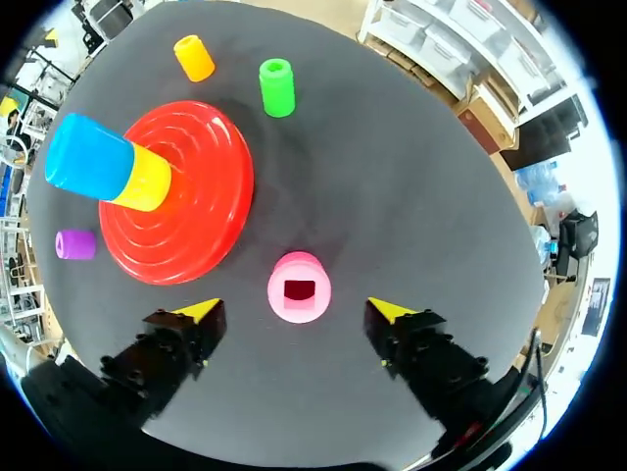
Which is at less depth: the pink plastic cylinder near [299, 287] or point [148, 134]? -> pink plastic cylinder near [299, 287]
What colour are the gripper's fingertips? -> Yellow
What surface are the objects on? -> A dark grey tabletop
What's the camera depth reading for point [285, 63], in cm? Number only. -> 11.0
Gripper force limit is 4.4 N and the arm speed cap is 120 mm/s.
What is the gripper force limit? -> 4.4 N
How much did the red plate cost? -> I can't tell its price from the photo.
